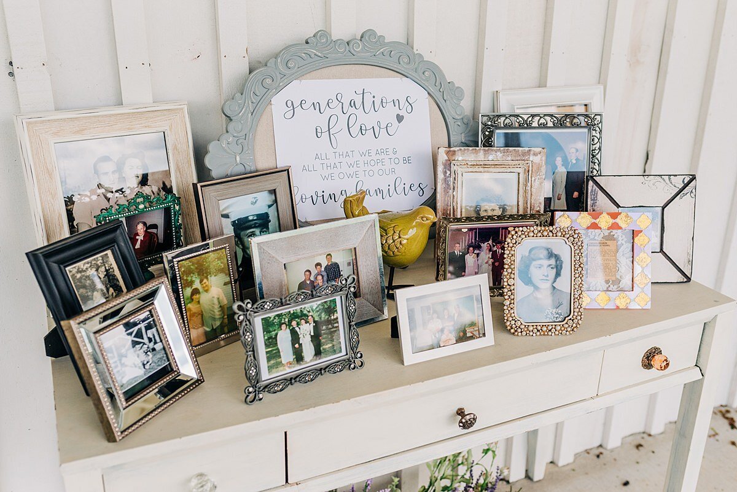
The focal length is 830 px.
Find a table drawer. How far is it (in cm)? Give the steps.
Location: (435, 415)
Edge pixels: (288, 455), (600, 367)
Size in the image = sqrt((600 - 288)**2 + (455 - 367)**2) = 324 px
Physical size ~ 59.3 cm
Distance = focal length * physical size / size in the image = 830 * 59.3 / 324 = 151.9 cm
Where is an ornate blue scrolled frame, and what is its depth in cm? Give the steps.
Location: (313, 60)
Edge pixels: (222, 111), (441, 71)
Size in the image = sqrt((441 - 222)**2 + (111 - 71)**2) = 223 px
Physical size ~ 44.6 cm
Distance = focal length * physical size / size in the image = 830 * 44.6 / 223 = 166.0 cm
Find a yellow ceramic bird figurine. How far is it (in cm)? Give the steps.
Location: (397, 230)
Edge pixels: (345, 199), (424, 246)
Size in the image = sqrt((424 - 345)**2 + (246 - 199)**2) = 92 px
Physical size ~ 18.2 cm
Distance = focal length * physical size / size in the image = 830 * 18.2 / 92 = 164.2 cm
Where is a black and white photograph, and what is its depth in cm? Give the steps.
Location: (110, 173)
Edge pixels: (62, 191), (166, 152)
Size in the image = sqrt((166 - 62)**2 + (191 - 152)**2) = 111 px
Physical size ~ 20.3 cm
Distance = focal length * physical size / size in the image = 830 * 20.3 / 111 = 151.8 cm
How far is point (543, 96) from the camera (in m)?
1.905
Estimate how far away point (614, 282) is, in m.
1.674
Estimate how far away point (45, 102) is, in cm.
151.1
